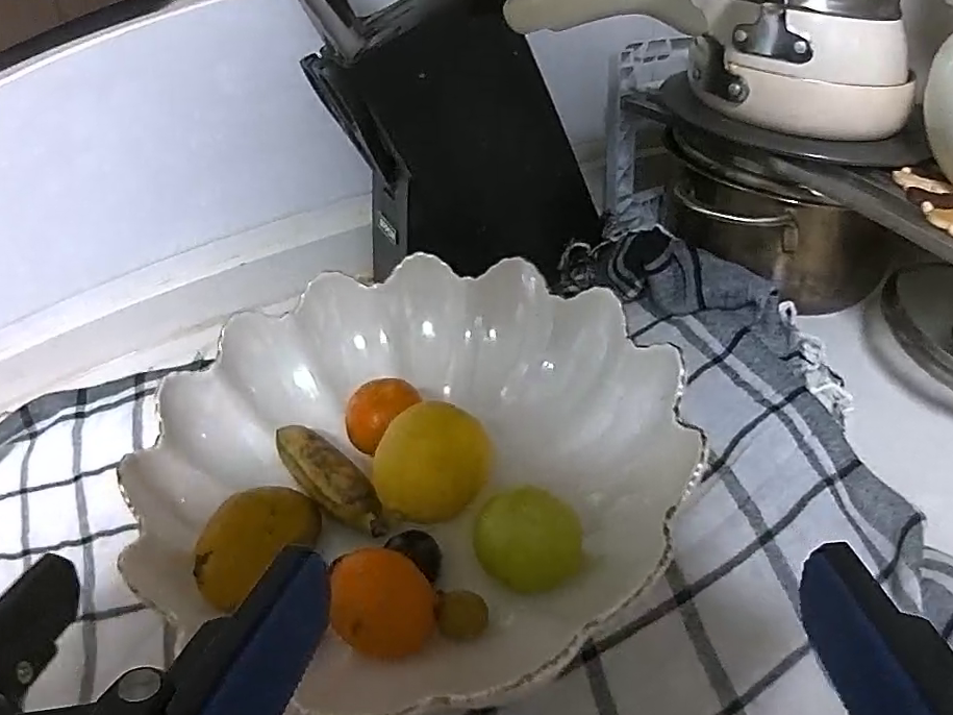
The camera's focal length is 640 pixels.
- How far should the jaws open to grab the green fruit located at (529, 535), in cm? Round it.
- ~5 centimetres.
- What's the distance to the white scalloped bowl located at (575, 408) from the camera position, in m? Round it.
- ~0.36 metres.
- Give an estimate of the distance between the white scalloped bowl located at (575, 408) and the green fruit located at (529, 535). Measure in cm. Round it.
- ~11 centimetres.
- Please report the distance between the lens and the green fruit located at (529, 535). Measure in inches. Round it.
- ~11 inches.
